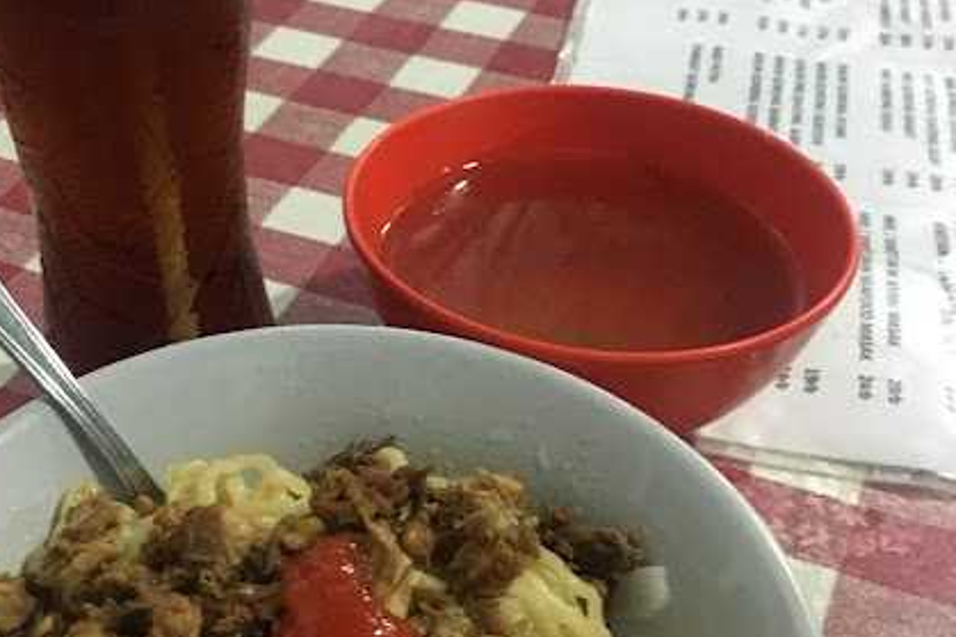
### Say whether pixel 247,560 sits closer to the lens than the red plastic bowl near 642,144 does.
yes

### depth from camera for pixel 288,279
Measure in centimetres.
It's 53.0 centimetres away.

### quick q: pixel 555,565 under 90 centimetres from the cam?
yes

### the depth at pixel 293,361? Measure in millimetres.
Close to 425 millimetres.

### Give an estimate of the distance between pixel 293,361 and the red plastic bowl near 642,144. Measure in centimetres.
Just about 12.7 centimetres.

